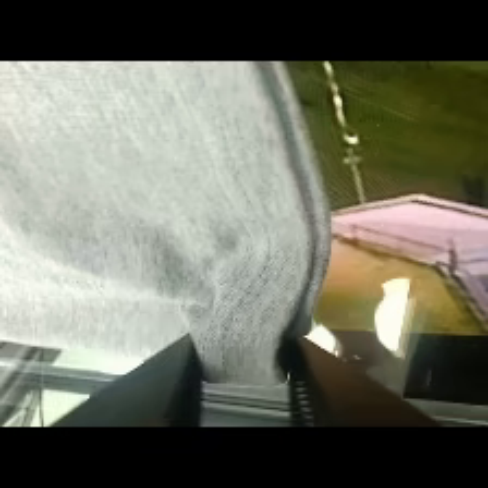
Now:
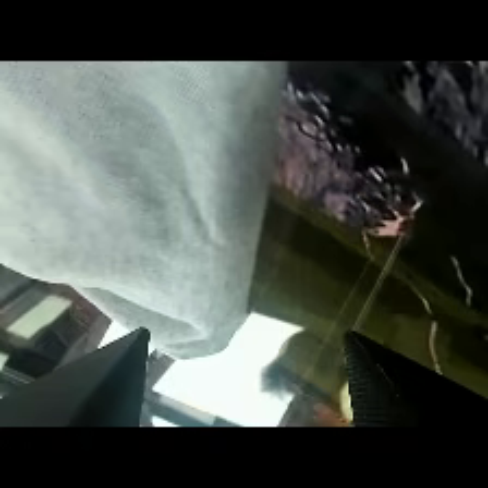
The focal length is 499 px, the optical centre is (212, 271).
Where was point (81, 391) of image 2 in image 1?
on the gripper
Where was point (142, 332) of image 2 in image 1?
on the gripper
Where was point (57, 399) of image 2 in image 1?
on the gripper
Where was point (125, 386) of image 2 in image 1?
on the gripper
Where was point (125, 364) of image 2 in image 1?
on the gripper
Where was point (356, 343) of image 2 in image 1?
on the gripper
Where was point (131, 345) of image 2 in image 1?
on the gripper
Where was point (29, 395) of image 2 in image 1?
on the gripper
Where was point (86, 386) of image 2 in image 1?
on the gripper
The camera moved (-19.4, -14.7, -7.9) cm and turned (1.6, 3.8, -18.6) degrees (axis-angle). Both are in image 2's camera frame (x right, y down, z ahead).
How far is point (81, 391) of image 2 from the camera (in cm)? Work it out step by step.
Same point in image 1: it moves with the camera, so can't triangulate
Depth ≈ 11.6 cm
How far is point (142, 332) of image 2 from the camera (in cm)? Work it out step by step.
Same point in image 1: it moves with the camera, so can't triangulate
Depth ≈ 16.2 cm
